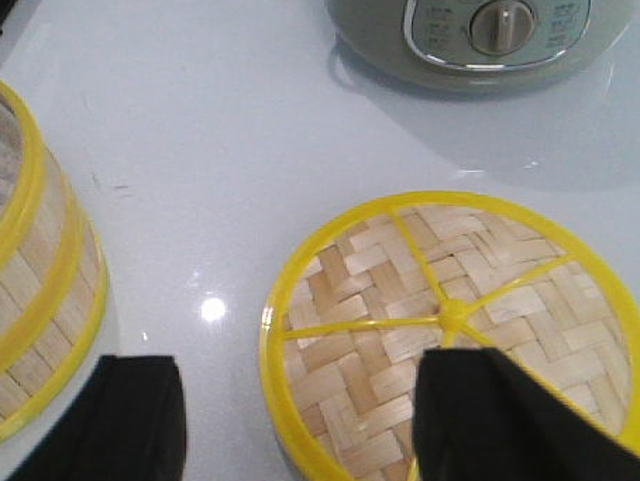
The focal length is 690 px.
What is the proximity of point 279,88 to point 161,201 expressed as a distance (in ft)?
0.466

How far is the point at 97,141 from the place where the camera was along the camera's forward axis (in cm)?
53.3

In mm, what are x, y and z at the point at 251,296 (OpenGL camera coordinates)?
(-44, -36, -448)

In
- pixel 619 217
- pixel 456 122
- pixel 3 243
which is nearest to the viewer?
pixel 3 243

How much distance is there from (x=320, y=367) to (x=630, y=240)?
22.5cm

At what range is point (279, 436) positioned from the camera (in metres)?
0.377

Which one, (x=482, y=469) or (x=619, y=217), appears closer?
(x=482, y=469)

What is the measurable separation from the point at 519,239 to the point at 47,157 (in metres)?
0.282

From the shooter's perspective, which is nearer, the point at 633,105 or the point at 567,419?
the point at 567,419

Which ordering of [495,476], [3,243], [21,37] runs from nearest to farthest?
[495,476]
[3,243]
[21,37]

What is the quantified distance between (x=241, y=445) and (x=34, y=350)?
0.125m

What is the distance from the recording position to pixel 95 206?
19.50 inches

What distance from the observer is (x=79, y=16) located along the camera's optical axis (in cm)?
62.8

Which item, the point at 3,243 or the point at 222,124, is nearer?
the point at 3,243

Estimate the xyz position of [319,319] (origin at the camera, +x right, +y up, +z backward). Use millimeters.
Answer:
(-1, -46, -406)

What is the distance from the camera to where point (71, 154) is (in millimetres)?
526

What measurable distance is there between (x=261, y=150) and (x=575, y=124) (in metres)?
0.234

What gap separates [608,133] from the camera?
0.520 m

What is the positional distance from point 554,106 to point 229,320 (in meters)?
0.298

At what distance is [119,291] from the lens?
17.80 inches

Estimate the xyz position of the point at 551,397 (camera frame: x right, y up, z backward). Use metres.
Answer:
(0.030, -0.020, -0.095)

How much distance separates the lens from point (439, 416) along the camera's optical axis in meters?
0.098

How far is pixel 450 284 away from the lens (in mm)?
403
